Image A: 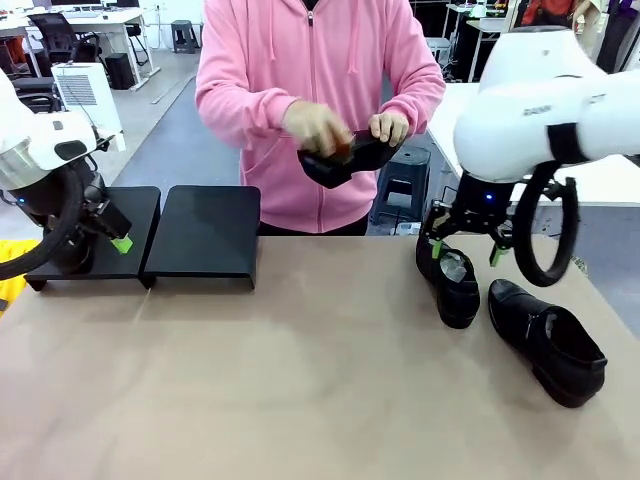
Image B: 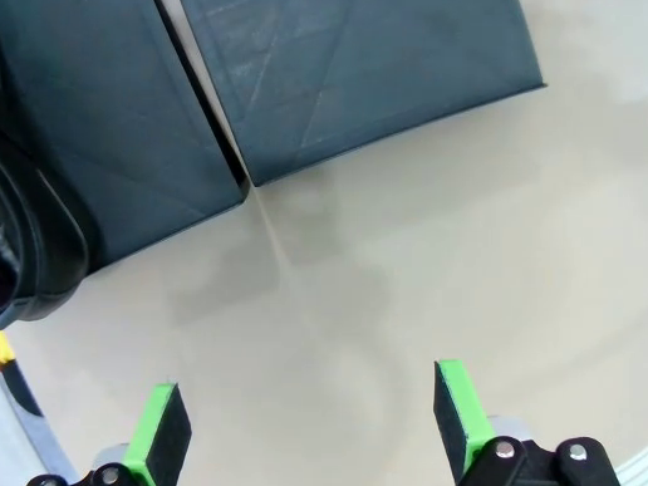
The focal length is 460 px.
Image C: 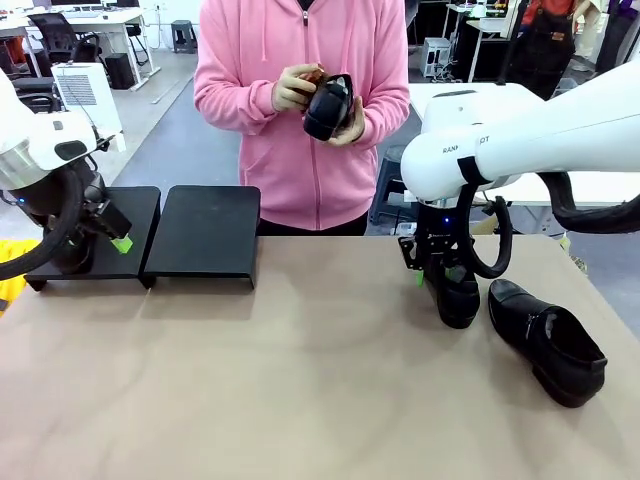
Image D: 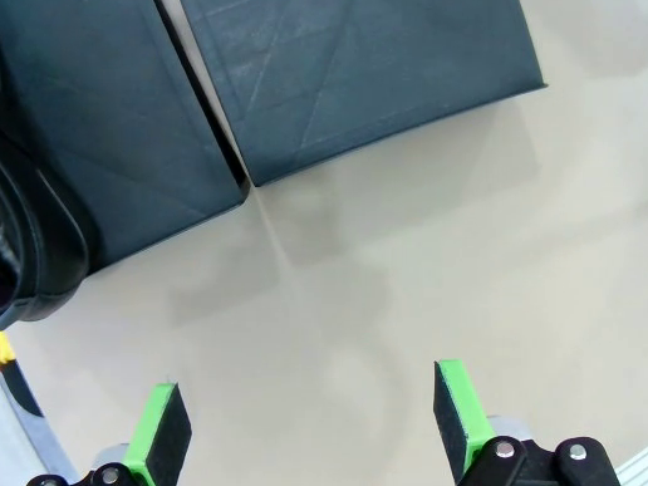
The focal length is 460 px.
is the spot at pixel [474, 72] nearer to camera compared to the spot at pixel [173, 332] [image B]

Yes.

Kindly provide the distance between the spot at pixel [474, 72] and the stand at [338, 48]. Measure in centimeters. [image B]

9.1 centimetres.

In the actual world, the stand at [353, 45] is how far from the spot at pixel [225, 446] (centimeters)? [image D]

31.8 centimetres.

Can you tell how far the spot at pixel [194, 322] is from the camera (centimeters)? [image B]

34.0 centimetres.

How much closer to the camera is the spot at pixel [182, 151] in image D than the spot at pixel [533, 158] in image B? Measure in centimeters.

8.5 centimetres.

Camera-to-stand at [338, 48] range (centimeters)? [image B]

26.0 centimetres.

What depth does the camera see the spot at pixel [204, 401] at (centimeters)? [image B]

34.4 centimetres.

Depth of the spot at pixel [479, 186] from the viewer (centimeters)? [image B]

34.5 centimetres.

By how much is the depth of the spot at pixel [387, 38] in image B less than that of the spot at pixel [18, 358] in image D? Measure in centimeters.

6.9 centimetres.

